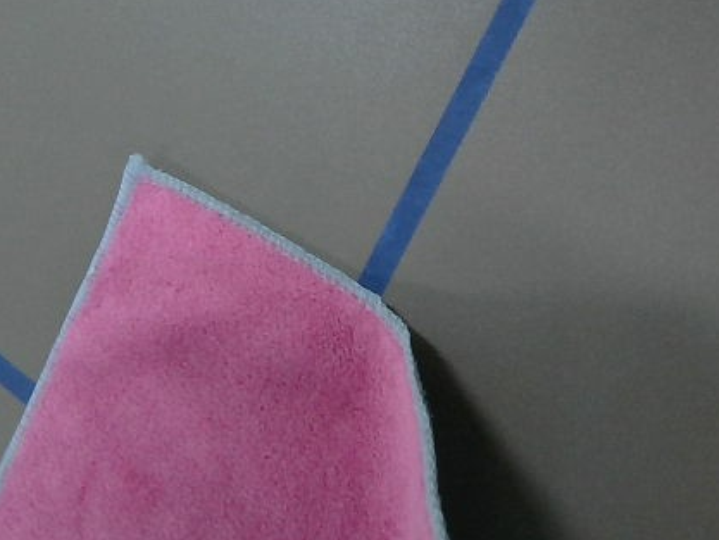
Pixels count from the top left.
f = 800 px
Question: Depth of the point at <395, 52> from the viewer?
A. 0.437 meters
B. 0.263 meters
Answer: B

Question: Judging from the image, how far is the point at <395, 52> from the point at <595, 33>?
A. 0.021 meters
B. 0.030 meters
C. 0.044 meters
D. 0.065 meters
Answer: D

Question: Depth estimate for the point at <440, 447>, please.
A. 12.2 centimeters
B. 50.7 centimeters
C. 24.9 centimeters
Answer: C

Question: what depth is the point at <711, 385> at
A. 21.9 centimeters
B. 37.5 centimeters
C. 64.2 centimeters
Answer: A

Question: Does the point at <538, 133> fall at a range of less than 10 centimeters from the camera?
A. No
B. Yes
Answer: A

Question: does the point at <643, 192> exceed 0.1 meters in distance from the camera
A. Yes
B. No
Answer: A

